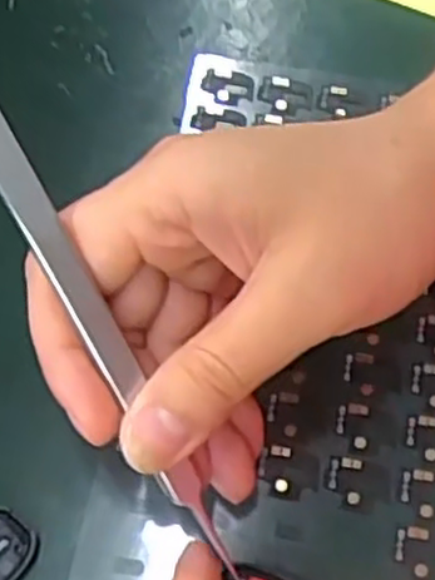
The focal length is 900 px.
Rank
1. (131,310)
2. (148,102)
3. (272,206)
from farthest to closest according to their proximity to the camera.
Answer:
(148,102)
(131,310)
(272,206)

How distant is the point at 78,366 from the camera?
22.0cm

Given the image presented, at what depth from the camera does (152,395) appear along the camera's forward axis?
0.218 metres

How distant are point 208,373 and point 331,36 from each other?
159 millimetres

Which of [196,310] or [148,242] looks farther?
[196,310]

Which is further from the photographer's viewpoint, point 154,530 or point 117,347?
point 154,530

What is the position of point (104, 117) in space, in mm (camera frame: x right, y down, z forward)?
(-38, -59, 305)

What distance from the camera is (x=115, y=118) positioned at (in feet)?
1.000

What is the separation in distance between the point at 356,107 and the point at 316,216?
0.377 ft

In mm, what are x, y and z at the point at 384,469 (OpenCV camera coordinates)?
(47, 50, 254)

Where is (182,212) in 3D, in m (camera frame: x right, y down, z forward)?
(-0.008, -0.018, 0.212)

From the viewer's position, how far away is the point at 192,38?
0.319 metres

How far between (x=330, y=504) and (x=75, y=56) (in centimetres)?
17.6

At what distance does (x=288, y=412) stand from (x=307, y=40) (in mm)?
137

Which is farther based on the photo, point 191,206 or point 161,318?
point 161,318

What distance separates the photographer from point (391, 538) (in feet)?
0.811

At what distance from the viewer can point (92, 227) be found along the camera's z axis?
21.7 centimetres

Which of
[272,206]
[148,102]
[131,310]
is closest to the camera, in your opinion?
[272,206]

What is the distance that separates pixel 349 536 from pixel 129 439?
0.073 meters

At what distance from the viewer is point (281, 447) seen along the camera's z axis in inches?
10.17

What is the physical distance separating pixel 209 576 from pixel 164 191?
0.315ft

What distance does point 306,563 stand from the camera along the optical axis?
24.6 centimetres

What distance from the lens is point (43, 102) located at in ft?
1.009
